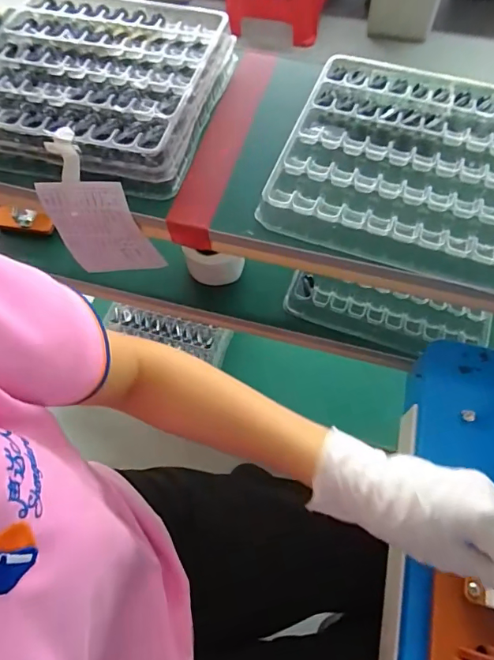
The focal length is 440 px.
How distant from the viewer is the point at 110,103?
1.472ft

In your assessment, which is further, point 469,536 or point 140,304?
point 140,304

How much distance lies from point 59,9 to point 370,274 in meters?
0.493

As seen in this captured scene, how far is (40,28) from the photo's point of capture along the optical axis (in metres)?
0.507

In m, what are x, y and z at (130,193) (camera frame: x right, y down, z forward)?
(-0.118, -0.140, 0.450)

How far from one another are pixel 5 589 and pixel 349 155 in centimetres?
43.2

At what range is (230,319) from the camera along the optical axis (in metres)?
0.596

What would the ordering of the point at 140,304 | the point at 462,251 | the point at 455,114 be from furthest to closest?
the point at 140,304 > the point at 455,114 > the point at 462,251

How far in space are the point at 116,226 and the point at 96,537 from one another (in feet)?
0.977

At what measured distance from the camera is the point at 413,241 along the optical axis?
391 millimetres

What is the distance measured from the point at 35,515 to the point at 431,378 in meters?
0.390

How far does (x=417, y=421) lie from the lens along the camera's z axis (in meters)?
0.469

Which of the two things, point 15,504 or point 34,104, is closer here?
point 15,504

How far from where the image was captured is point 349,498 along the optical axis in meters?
0.301

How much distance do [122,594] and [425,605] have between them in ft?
0.779

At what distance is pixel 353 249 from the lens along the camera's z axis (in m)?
0.415

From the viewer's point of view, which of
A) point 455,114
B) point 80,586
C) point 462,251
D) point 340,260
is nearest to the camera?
point 80,586

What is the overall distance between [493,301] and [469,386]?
98mm

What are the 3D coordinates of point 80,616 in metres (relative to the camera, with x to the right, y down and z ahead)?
(-0.089, 0.154, 0.253)

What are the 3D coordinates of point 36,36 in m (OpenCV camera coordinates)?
(-0.243, -0.341, 0.506)

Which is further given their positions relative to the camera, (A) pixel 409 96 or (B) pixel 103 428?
(B) pixel 103 428

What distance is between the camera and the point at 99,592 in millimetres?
279

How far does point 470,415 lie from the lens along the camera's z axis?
0.429 m
